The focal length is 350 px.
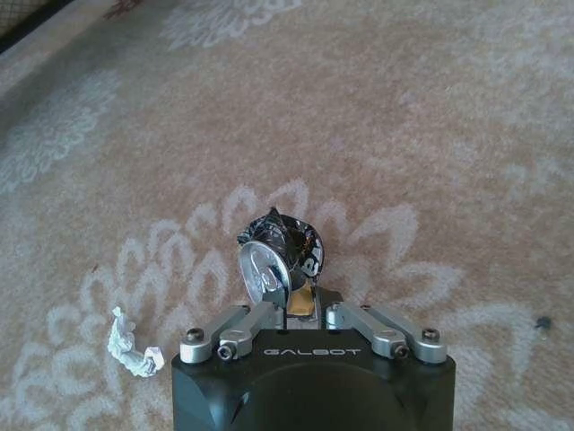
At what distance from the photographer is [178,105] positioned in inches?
20.09

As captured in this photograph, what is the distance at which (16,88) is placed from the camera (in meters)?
0.934

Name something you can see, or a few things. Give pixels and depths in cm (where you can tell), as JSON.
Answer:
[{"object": "carpet", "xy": [430, 135], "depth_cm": 29.2}, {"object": "crushed can", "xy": [279, 252]}]

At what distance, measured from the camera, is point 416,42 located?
362 mm

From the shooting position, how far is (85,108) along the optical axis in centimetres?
65.5

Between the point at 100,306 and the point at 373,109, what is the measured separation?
32.5 centimetres

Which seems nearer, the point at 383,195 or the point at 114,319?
the point at 383,195

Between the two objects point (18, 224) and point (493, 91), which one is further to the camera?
point (18, 224)

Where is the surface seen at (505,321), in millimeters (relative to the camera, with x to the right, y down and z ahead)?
(125, 58, 195)

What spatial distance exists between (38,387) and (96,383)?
0.069 metres

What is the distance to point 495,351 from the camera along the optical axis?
0.189 meters

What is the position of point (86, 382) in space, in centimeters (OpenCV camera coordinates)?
(-16.3, 13.8, 28.8)

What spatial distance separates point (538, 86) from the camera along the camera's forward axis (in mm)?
272

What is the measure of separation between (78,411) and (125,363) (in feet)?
0.198

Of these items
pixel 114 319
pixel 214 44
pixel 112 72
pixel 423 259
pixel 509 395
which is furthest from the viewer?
pixel 112 72

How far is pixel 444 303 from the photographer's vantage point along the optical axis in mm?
214

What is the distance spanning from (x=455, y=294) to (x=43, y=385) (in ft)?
1.130

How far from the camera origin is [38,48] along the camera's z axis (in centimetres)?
111.9
